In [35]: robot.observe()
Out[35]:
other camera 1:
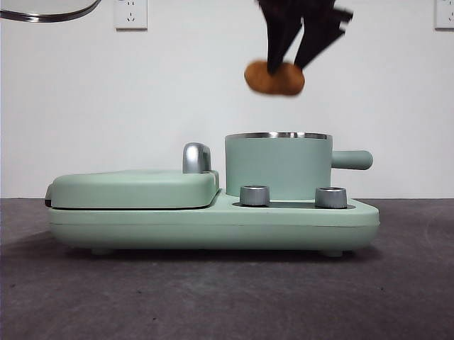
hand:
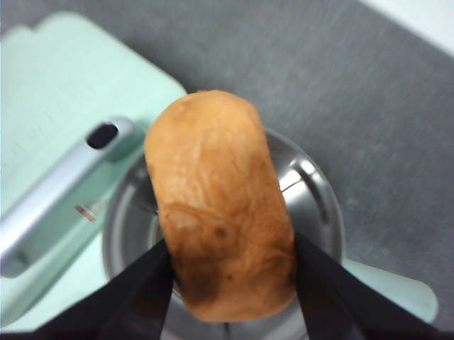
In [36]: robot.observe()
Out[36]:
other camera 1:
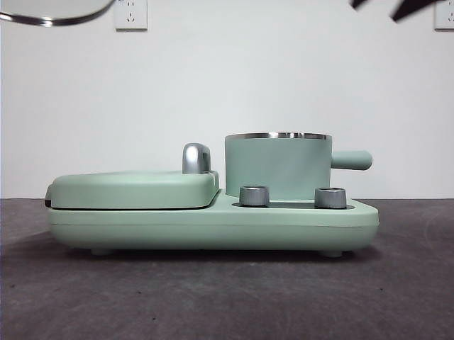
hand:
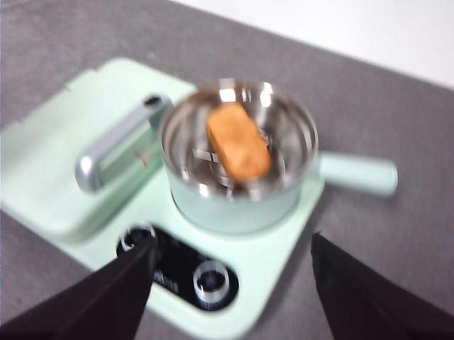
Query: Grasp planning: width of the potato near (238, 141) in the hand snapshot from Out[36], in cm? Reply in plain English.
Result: Approximately 4.9 centimeters.
